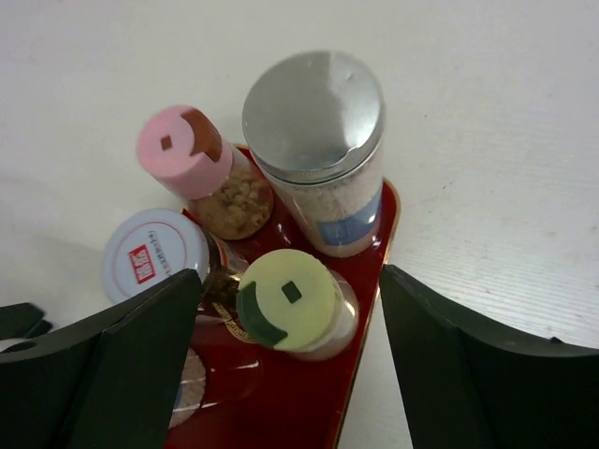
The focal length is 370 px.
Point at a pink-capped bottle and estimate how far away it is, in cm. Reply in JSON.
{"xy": [226, 192], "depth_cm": 24.2}
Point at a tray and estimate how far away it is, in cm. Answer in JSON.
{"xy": [294, 411], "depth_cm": 25.6}
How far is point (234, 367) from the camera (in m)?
0.272
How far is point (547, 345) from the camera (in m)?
0.069
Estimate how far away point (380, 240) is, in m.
0.278
